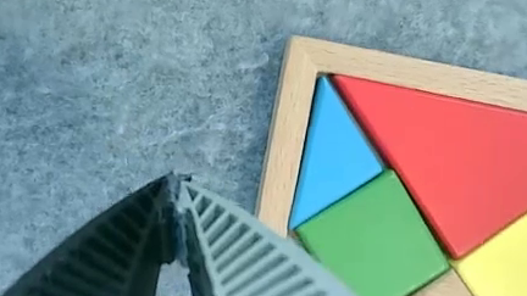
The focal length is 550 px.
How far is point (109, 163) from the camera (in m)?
0.175
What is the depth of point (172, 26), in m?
0.177
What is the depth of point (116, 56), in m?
0.176
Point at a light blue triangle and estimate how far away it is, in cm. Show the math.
Pixel: (333, 156)
Endpoints: (304, 151), (383, 166)
Size in pixels = √((383 - 304)² + (166 - 151)²) = 80 px
Real size ≈ 2.5 cm
Depth = focal length · real size / size in pixels = 550 · 2.5 / 80 = 17.2 cm
